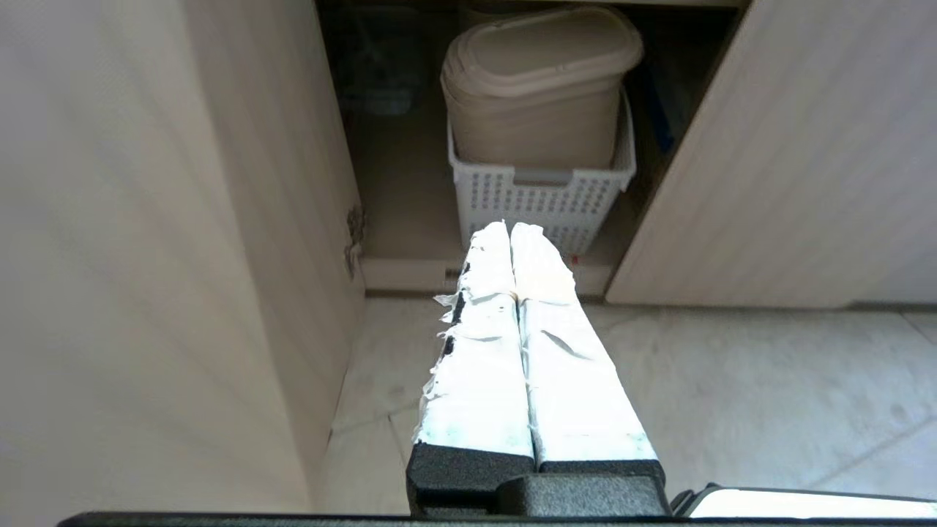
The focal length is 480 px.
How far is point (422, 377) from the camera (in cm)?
77.2
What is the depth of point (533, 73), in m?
0.561
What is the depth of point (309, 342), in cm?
55.8
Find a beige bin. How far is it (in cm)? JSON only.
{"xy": [535, 66], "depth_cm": 56.6}
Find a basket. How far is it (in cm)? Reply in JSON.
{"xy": [561, 200], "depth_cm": 69.6}
